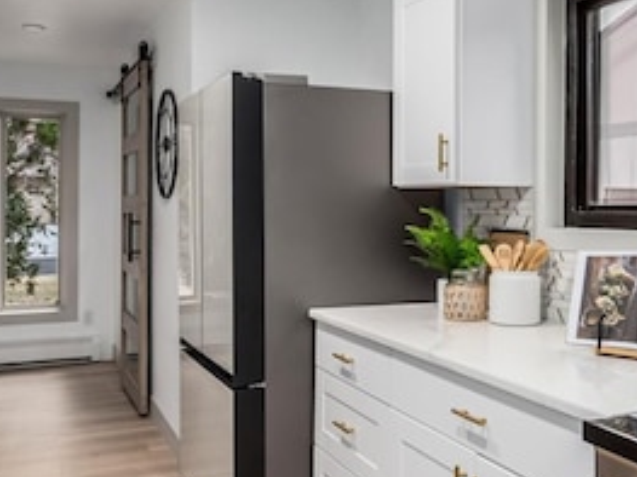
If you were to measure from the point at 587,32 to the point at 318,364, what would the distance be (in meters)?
1.52

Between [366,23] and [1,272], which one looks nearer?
[366,23]

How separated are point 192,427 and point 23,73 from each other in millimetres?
4167

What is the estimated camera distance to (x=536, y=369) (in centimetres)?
190

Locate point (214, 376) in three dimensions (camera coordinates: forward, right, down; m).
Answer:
(3.17, -0.39, 0.52)

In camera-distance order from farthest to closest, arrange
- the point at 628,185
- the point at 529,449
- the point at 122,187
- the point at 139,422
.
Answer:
1. the point at 122,187
2. the point at 139,422
3. the point at 628,185
4. the point at 529,449

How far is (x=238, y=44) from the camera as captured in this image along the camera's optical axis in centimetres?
397

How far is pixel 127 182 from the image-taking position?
19.1 ft

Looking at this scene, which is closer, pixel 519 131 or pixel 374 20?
pixel 519 131

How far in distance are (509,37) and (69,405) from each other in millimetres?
3940

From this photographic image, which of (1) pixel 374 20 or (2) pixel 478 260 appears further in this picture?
(1) pixel 374 20

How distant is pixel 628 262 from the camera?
7.30ft

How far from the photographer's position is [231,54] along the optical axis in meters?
3.96

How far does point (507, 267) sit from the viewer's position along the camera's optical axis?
260cm

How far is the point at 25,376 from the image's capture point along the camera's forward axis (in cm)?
632

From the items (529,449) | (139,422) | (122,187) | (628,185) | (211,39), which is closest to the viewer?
(529,449)

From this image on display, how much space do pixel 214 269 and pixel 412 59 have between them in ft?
3.60

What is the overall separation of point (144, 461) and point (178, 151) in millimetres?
1583

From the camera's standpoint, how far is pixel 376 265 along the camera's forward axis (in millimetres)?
3073

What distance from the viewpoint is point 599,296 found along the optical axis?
2.22m

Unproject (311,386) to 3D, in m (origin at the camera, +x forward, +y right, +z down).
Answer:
(3.03, -0.02, 0.54)

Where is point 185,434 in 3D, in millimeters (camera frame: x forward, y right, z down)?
(3637, -570, 843)

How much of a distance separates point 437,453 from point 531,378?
469 mm
